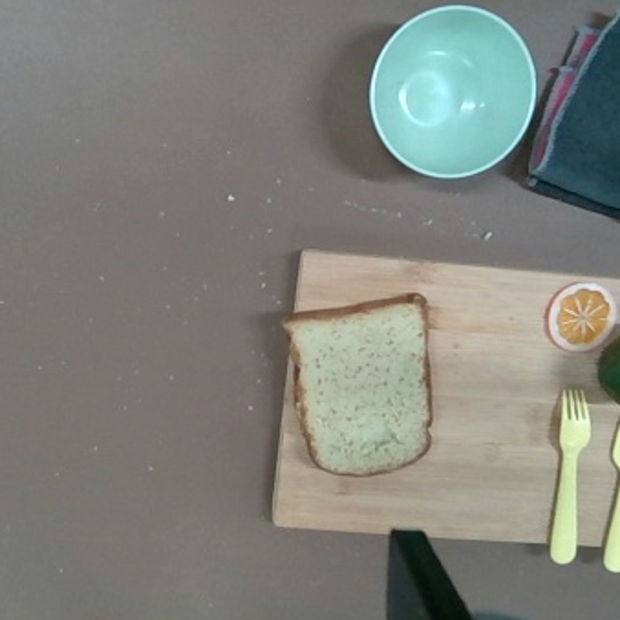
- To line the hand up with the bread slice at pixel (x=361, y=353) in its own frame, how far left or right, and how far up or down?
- right by 11.5 cm, then down by 3.7 cm
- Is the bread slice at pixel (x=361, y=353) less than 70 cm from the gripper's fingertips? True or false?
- true
